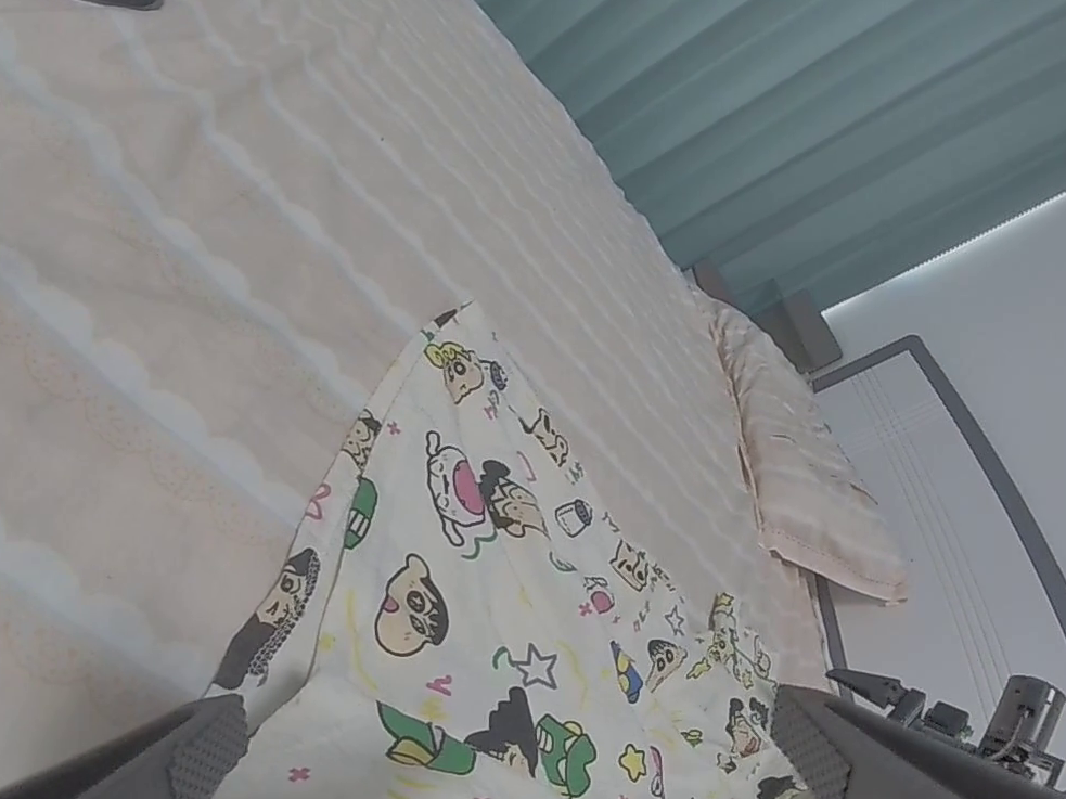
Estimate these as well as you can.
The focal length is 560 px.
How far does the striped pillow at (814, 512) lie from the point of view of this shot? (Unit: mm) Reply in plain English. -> Roughly 853 mm from the viewpoint.
